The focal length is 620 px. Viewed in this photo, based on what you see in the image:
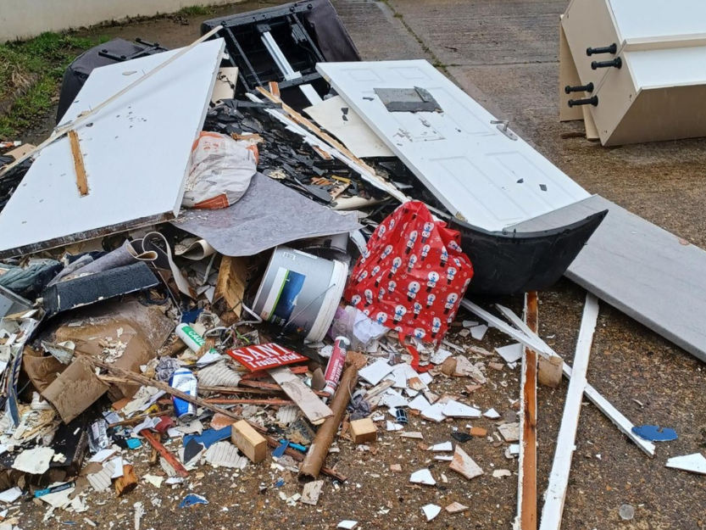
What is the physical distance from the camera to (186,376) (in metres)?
2.75

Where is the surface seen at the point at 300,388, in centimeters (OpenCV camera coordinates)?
(-23, 53, 269)

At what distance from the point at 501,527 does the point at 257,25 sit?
4.26 metres

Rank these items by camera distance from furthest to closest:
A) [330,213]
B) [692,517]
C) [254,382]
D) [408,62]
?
[408,62], [330,213], [254,382], [692,517]

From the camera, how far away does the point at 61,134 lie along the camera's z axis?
391 centimetres

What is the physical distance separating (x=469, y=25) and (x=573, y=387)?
613 cm

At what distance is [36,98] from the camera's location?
5731 mm

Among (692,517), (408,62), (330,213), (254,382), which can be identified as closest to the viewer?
(692,517)

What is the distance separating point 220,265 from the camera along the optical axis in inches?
121

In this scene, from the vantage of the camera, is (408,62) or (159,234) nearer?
(159,234)

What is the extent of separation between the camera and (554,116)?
220 inches

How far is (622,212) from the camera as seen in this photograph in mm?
3855

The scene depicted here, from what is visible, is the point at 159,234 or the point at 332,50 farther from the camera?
the point at 332,50

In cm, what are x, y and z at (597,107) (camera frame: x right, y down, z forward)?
(200, -128, 502)

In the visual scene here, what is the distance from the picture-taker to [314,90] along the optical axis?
15.8 feet

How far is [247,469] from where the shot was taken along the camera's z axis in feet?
8.04

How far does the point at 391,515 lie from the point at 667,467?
1.16 metres

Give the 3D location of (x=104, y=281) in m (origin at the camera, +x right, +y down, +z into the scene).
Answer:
(-1.10, 0.08, 2.80)

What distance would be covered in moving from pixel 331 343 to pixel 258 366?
47cm

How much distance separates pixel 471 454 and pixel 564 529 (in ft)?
1.48

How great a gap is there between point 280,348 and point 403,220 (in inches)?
33.3

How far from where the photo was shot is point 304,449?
99.7 inches
